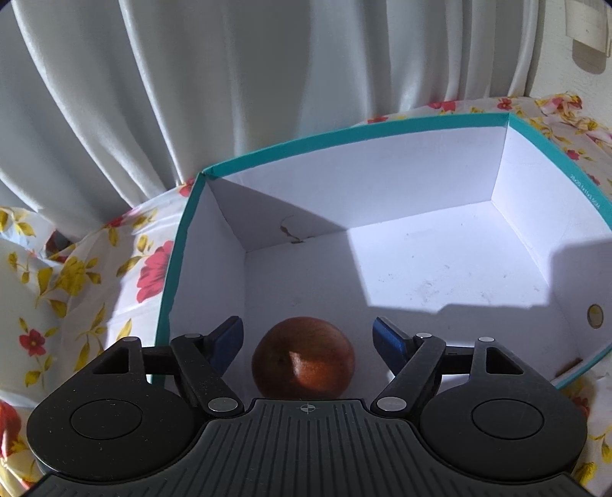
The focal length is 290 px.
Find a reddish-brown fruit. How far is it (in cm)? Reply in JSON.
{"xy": [303, 358], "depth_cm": 15.9}
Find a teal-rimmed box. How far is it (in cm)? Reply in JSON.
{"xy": [344, 134], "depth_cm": 21.0}
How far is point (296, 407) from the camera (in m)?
0.060
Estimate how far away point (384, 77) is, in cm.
37.9
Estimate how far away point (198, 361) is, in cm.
8.1
